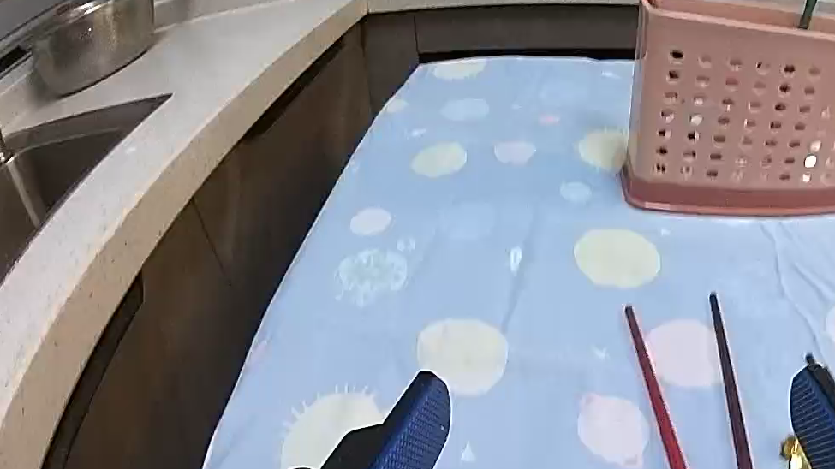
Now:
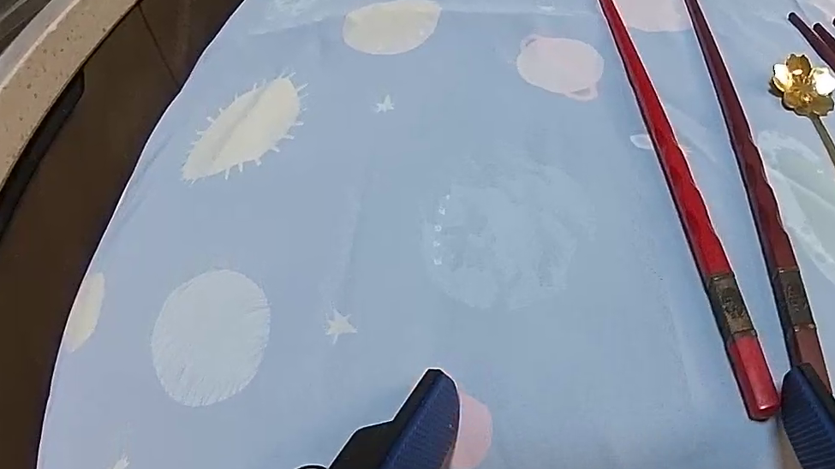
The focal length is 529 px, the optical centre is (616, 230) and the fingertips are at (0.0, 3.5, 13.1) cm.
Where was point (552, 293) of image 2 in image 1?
out of view
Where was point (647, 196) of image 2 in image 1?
out of view
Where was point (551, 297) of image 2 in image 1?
out of view
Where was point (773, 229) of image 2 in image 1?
out of view
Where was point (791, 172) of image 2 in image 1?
out of view
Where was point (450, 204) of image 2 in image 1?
out of view
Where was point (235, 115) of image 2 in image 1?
[323, 420]
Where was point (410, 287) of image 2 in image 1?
out of view
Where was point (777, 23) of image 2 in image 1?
[794, 369]
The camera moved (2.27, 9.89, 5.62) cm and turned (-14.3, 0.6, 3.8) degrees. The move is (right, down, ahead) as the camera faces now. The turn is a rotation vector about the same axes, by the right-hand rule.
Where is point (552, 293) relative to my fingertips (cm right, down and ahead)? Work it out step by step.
Same point in image 1: out of view, so can't triangulate
Estimated depth ≈ 14.0 cm
Right of the camera = (x − centre x) × depth ÷ focal length = (552 − 616) × 14.0 ÷ 529 = -1.7 cm
Down from the camera = (y − centre y) × depth ÷ focal length = (293 − 230) × 14.0 ÷ 529 = 1.7 cm
From the fingertips = (right, down, depth) − fingertips = (-1.7, 1.7, 14.0) − (0.0, 3.5, 13.1) = (-1.7, -1.8, 0.9) cm
Would the fingertips close on that exact spot? maybe
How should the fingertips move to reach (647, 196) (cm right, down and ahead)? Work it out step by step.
Same point in image 1: out of view, so can't triangulate
Estimated depth ≈ 16.2 cm
Right of the camera = (x − centre x) × depth ÷ focal length = (647 − 616) × 16.2 ÷ 529 = 0.9 cm
Down from the camera = (y − centre y) × depth ÷ focal length = (196 − 230) × 16.2 ÷ 529 = -1.0 cm
From the fingertips = (right, down, depth) − fingertips = (0.9, -1.0, 16.2) − (0.0, 3.5, 13.1) = (0.9, -4.5, 3.1) cm
Would the fingertips close on that exact spot? no
